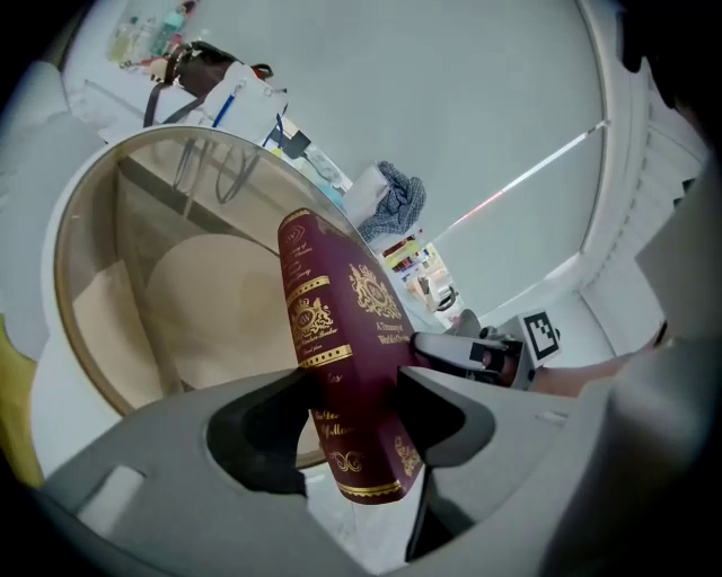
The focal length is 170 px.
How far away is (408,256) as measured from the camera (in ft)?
2.889

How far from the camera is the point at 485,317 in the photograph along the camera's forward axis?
6.714 ft

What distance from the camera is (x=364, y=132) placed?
1.816 feet

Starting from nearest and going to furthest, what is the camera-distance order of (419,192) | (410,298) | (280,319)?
(280,319) → (419,192) → (410,298)

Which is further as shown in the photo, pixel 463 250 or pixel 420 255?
pixel 463 250

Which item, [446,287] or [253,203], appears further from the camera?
[446,287]

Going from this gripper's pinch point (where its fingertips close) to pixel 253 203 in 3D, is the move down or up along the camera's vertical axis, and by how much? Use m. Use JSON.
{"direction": "up", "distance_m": 0.341}

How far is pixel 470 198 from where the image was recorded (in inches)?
32.02

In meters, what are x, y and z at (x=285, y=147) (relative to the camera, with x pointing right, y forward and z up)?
(-0.313, 0.565, 0.587)

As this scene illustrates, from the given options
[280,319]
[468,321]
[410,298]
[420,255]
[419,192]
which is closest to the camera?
[280,319]

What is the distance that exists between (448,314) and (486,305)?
2.661ft

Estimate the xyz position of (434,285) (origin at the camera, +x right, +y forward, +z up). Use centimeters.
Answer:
(58.0, 126.6, 0.4)

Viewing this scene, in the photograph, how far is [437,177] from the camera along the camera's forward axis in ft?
2.353

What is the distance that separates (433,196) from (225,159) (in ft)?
2.962

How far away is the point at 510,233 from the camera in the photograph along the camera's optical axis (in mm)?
1035

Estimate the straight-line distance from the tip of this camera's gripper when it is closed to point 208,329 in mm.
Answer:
370

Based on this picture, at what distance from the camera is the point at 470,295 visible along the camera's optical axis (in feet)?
5.276

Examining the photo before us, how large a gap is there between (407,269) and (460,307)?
4.080 ft

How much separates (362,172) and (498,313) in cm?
244.0

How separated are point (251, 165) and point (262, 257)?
0.942 feet

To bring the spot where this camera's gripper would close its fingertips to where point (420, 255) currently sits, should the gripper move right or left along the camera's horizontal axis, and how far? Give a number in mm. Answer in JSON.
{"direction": "right", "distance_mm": 328}

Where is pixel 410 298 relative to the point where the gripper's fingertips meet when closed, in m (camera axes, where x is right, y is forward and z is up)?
(0.311, 0.959, -0.023)

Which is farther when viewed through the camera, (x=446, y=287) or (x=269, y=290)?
(x=446, y=287)

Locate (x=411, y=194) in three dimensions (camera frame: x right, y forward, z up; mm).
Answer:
(204, 623, 371)

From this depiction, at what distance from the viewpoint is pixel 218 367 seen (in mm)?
259

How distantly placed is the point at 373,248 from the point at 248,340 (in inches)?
24.95

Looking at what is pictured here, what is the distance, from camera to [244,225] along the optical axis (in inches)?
21.79
